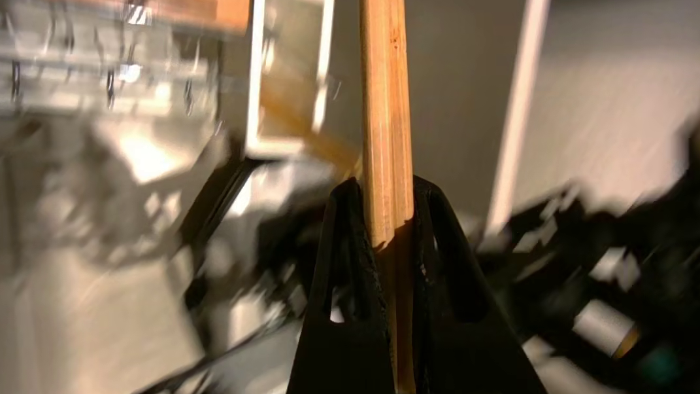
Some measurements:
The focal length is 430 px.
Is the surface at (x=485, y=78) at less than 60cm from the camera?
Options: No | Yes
Yes
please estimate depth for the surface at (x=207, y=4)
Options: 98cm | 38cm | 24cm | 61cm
38cm
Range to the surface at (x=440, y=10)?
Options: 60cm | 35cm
35cm
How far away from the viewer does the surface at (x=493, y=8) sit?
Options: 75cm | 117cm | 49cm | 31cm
31cm
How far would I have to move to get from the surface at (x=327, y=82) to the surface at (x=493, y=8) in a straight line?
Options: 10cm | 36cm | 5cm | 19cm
19cm
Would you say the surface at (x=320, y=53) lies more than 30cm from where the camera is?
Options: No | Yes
Yes
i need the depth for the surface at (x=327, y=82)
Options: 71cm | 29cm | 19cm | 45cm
45cm
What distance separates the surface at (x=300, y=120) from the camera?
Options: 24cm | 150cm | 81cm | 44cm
44cm
